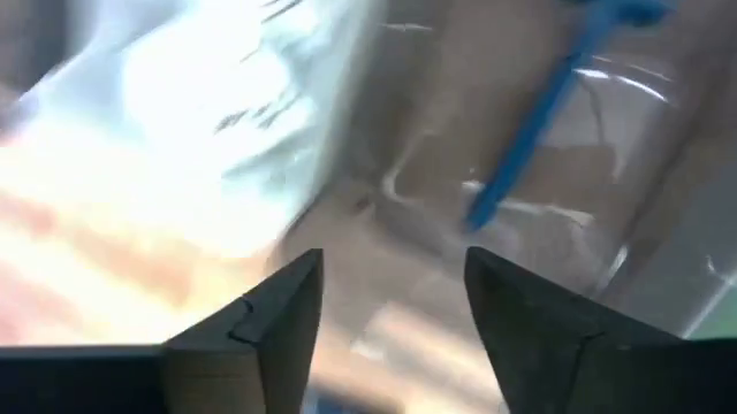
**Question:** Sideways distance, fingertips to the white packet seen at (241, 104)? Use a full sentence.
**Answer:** The left/right displacement of the white packet seen at (241, 104) relative to the tool tip is 6.6 centimetres to the left.

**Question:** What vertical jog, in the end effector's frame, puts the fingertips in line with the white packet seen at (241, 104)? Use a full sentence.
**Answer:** For the arm to point straight at the white packet seen at (241, 104), its up/down shift in the gripper's own frame is 4.0 centimetres up.

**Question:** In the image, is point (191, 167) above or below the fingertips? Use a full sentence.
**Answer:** In the image, point (191, 167) is above the fingertips.

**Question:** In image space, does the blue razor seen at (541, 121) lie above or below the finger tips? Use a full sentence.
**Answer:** In the image, the blue razor seen at (541, 121) is above the finger tips.

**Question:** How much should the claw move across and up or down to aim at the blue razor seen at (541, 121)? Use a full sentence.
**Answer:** To line the gripper up with the blue razor seen at (541, 121), it should move 6.8 centimetres to the right and 3.2 centimetres up.

